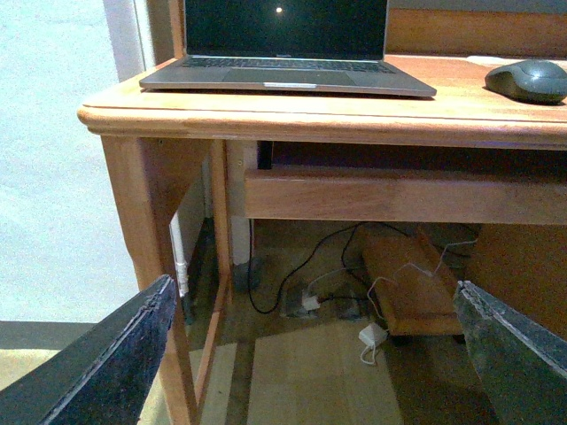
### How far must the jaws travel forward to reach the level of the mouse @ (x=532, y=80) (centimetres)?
roughly 29.2 centimetres

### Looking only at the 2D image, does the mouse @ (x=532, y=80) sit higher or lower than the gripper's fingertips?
higher

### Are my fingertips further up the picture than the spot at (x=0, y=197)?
no

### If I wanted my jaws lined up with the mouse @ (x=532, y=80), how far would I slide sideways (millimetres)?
right: 240 millimetres

